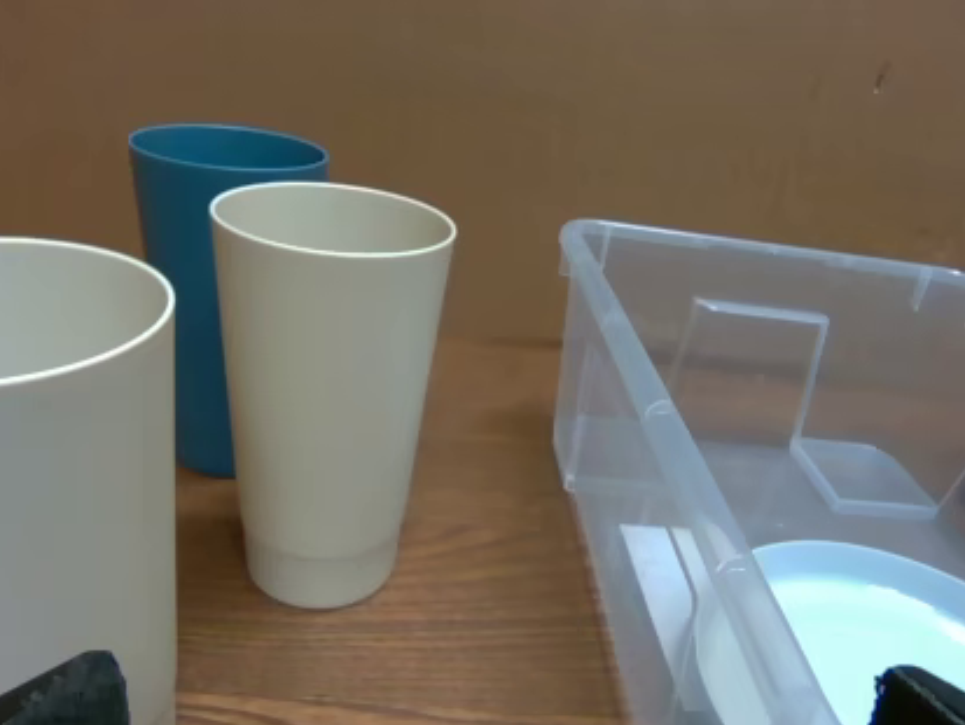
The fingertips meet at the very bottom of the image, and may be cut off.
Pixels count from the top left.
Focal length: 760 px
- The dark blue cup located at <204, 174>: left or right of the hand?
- left
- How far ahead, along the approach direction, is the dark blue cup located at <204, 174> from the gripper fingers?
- approx. 256 mm
